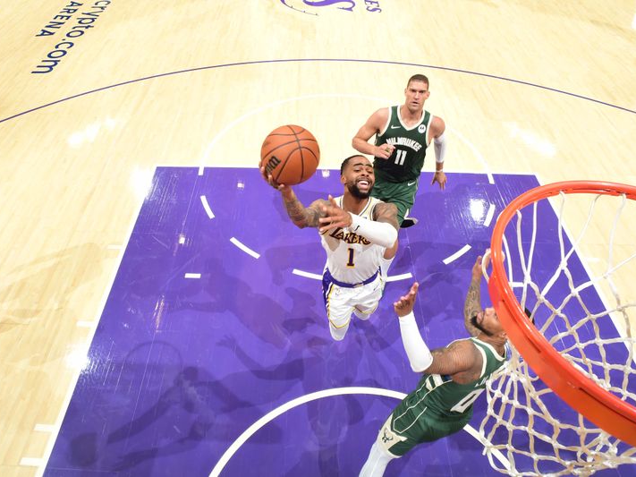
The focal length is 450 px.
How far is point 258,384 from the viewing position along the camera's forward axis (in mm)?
4165

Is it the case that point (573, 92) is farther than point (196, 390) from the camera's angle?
Yes

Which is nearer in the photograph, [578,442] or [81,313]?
[578,442]

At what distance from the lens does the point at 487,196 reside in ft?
19.8

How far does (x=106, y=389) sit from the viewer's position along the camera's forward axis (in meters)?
4.13

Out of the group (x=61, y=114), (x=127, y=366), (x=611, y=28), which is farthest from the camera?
(x=611, y=28)

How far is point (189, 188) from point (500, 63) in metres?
6.67

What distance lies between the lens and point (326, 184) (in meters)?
6.14

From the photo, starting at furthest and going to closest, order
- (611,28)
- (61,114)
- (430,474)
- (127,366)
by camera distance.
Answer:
1. (611,28)
2. (61,114)
3. (127,366)
4. (430,474)

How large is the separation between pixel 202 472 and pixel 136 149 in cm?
475

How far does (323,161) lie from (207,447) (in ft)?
13.5

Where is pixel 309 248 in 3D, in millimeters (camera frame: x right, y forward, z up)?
(-104, 5352, -116)

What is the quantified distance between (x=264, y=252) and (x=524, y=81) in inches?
247

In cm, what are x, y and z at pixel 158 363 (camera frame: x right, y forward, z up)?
(-150, 431, -118)

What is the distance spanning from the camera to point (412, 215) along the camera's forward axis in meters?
5.75

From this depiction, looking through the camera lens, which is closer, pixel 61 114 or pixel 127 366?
pixel 127 366

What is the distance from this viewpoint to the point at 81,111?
7387 millimetres

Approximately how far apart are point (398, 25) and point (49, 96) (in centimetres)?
712

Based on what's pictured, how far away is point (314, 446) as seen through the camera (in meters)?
3.78

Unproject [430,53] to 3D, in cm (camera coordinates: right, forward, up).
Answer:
(230, 913, 377)

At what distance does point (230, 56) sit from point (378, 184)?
18.3 ft

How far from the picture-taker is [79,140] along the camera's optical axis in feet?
22.5

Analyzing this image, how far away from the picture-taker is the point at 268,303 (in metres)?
4.80
